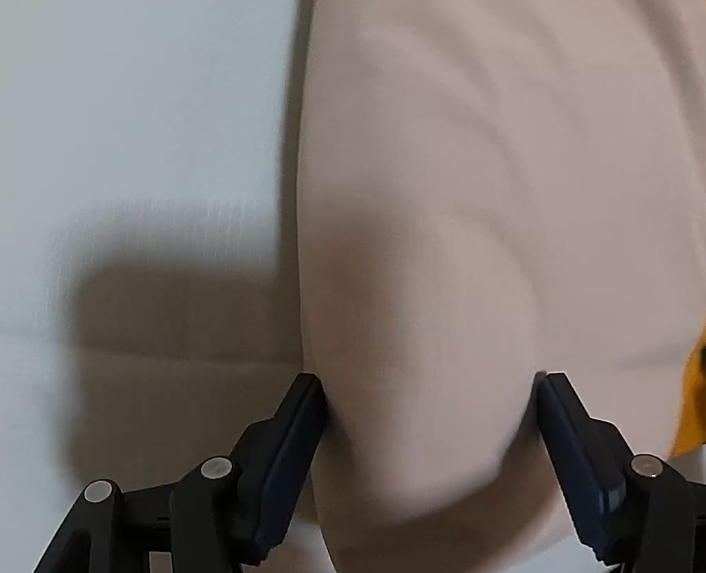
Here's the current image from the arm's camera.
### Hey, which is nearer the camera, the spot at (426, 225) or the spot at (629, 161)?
the spot at (426, 225)

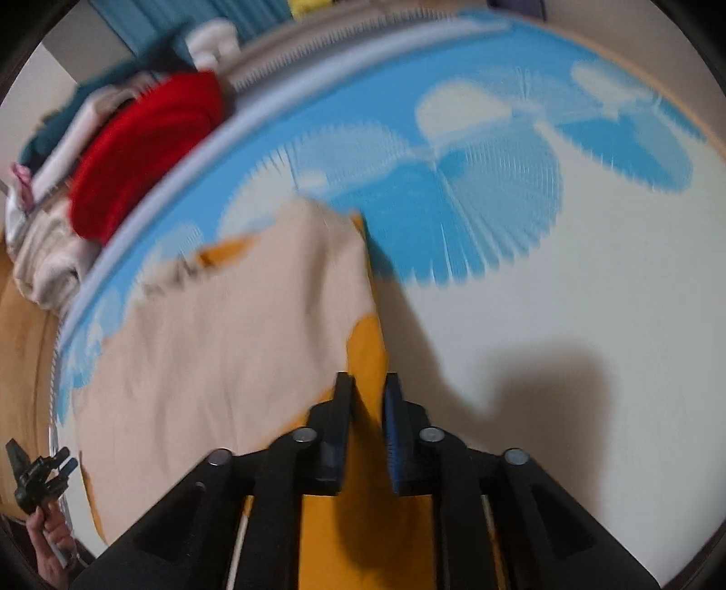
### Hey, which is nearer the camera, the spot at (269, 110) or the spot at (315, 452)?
the spot at (315, 452)

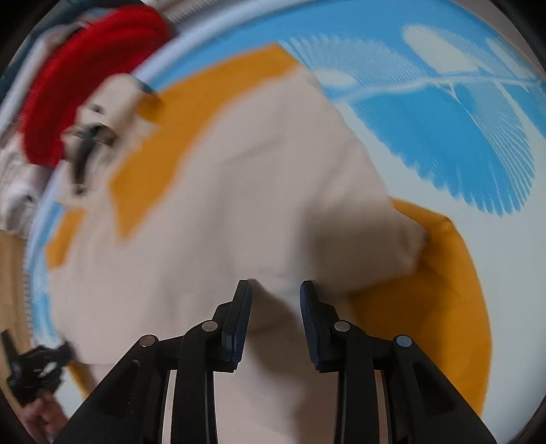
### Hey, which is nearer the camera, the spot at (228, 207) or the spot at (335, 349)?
the spot at (335, 349)

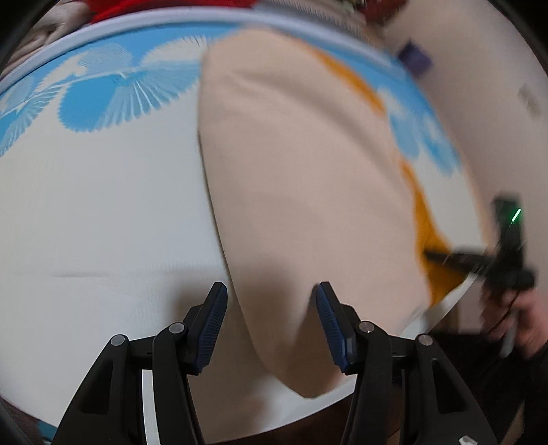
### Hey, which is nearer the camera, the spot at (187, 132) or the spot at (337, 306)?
the spot at (337, 306)

